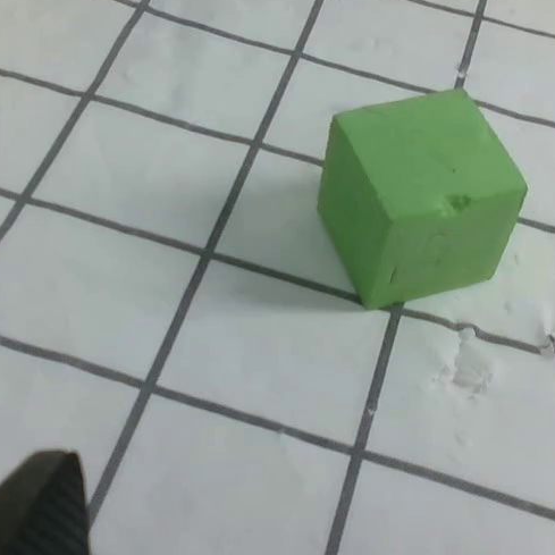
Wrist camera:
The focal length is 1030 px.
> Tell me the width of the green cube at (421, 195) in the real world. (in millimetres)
50 millimetres
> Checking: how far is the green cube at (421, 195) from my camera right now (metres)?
0.223 metres
